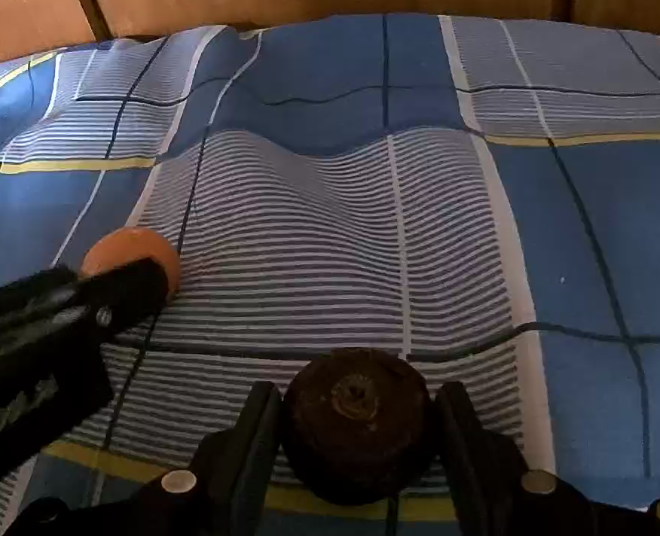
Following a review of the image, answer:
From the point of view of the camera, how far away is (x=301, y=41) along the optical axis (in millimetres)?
281

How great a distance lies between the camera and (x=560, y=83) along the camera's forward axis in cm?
21.6

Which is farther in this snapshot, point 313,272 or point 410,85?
point 410,85

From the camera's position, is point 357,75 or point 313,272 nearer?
point 313,272

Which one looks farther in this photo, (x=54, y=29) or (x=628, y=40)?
(x=54, y=29)

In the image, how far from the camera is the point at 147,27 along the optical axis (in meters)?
0.334

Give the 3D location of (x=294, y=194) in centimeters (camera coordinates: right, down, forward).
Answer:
(-1.4, -3.0, 18.8)

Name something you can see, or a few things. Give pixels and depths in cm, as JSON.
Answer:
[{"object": "dark brown round fruit", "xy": [359, 421], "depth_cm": 10.5}]

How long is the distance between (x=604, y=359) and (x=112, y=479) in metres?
0.154

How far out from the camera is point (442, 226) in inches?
6.33

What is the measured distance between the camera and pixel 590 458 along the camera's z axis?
0.309ft

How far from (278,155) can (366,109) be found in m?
0.054

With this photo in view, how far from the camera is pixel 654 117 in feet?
0.608

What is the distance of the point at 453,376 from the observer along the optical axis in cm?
12.8

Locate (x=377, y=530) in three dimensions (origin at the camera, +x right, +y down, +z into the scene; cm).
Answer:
(1.1, 6.8, 10.6)

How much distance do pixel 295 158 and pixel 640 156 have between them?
6.14 inches

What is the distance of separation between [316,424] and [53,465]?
0.104 meters

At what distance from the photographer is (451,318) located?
0.456ft
